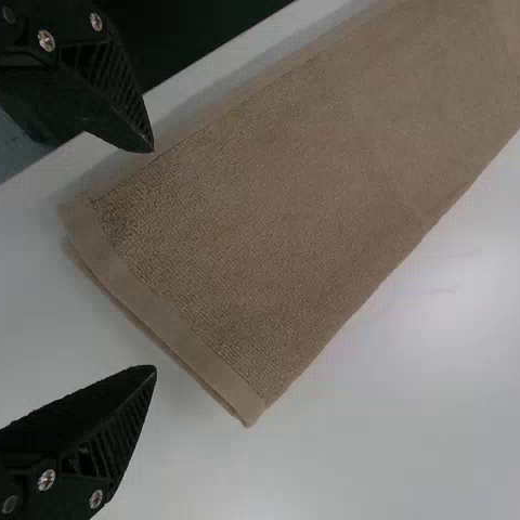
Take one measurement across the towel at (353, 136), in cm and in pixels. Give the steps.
Physical size ≈ 18.7 cm
Opposite edges: (268, 53), (439, 219)
Apparent size = √((439 - 268)² + (219 - 53)²) = 238 px
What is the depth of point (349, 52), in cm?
32.1
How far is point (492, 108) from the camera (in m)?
0.405
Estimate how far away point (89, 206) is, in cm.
23.4
